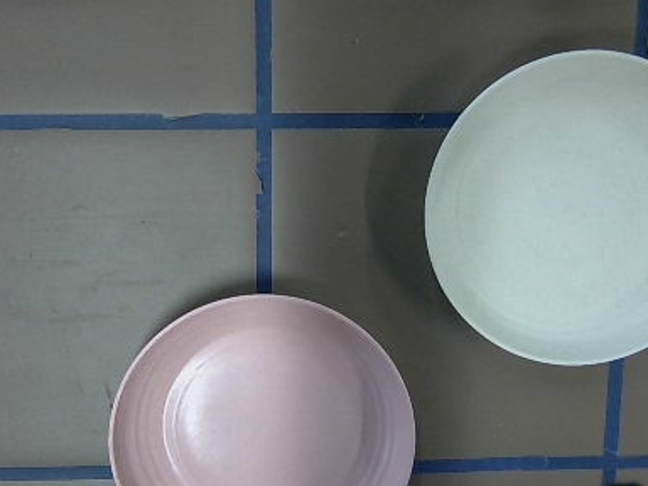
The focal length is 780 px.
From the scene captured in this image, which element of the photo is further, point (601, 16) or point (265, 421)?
point (265, 421)

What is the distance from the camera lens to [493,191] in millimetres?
512

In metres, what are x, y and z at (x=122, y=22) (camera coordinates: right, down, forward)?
(-0.126, -0.138, 0.482)

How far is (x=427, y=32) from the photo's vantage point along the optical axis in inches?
19.56

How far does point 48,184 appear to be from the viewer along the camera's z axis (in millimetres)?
499

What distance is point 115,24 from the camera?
18.98 inches

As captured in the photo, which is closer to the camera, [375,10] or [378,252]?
[375,10]

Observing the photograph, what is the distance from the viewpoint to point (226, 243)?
0.516 meters

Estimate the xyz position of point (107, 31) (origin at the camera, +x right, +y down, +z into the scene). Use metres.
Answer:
(-0.136, -0.133, 0.482)

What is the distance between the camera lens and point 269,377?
1.748 feet

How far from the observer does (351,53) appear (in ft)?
1.627

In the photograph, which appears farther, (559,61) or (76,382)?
(76,382)

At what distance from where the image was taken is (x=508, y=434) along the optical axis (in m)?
0.556

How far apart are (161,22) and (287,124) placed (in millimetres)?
101

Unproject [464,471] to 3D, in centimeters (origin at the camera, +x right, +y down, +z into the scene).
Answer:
(9.9, 16.1, 56.0)

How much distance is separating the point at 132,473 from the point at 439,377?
0.711ft

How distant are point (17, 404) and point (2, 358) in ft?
0.110

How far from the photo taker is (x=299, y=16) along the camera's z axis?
0.489 m

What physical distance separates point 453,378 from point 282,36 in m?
0.258

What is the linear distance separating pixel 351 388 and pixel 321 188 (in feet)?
0.458

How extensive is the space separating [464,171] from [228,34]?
0.568ft
